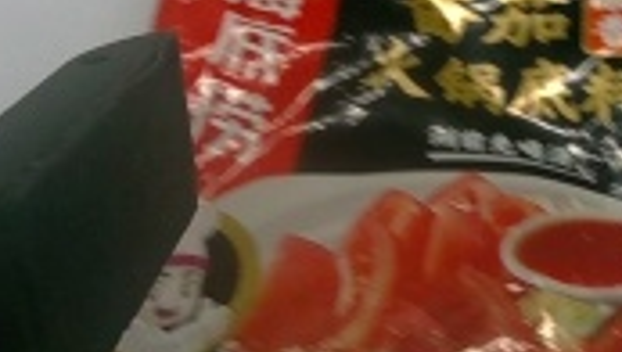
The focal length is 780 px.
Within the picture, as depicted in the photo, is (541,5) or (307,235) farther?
(541,5)

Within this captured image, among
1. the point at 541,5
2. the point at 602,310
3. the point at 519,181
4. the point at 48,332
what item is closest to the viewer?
the point at 48,332

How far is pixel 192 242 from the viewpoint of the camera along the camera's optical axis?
0.18 meters

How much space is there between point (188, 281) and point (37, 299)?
9.9 cm

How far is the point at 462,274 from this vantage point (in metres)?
0.17

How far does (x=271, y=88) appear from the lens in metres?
0.20

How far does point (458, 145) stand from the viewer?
193mm

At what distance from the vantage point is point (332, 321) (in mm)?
166

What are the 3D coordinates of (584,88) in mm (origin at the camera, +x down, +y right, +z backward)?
(-23, 73, -199)

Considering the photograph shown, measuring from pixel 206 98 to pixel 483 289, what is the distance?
0.260 ft

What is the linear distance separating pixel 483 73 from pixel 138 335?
0.346 ft

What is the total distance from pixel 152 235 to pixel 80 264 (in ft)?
0.05

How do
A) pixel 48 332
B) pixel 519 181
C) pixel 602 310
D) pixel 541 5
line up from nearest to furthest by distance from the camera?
pixel 48 332 < pixel 602 310 < pixel 519 181 < pixel 541 5

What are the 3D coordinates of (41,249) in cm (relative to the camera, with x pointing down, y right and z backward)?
(0.6, -2.3, -7.4)

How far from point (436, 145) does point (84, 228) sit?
12.5 cm

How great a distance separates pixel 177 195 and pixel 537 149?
0.12 meters

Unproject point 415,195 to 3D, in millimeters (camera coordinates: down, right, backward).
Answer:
(5, 25, -184)

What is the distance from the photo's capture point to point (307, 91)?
0.648 ft

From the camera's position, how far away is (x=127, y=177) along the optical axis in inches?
3.48

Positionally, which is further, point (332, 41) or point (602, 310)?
point (332, 41)

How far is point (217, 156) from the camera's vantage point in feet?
0.61

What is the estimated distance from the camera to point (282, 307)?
16.8 cm

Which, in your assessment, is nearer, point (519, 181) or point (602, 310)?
point (602, 310)
